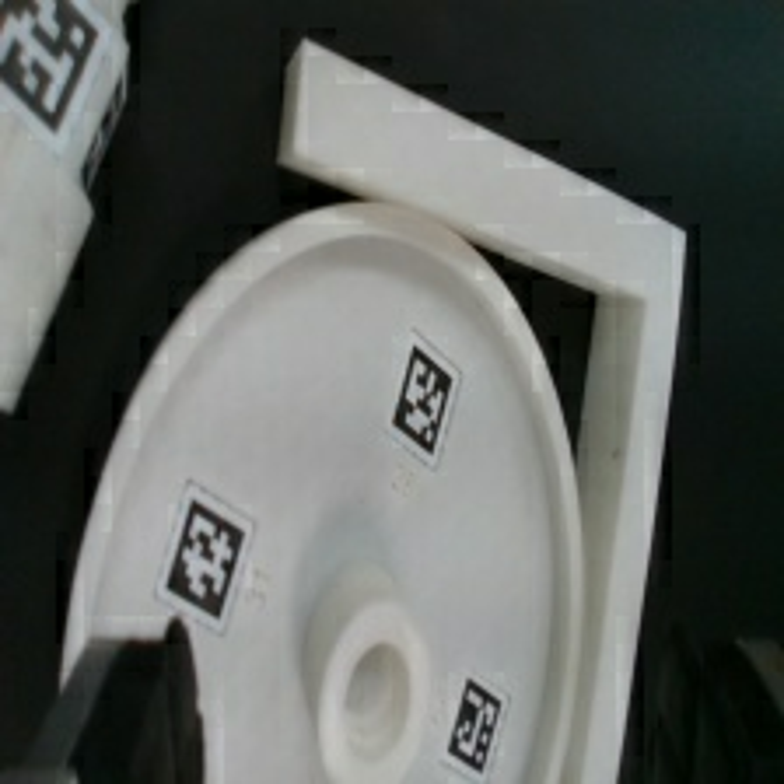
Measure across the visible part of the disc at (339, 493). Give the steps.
Physical size ≈ 18.3 cm
Endpoints: (99, 493), (575, 493)
Size in the image = 575 - 99 = 476 px
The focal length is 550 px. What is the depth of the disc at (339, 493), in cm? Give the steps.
Depth = focal length × physical size / size in the image = 550 × 18.3 / 476 = 21.1 cm
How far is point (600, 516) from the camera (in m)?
0.245
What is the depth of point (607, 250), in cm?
22.3
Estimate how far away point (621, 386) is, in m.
0.241
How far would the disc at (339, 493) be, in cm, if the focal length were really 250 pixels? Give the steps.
Depth = focal length × physical size / size in the image = 250 × 18.3 / 476 = 9.6 cm
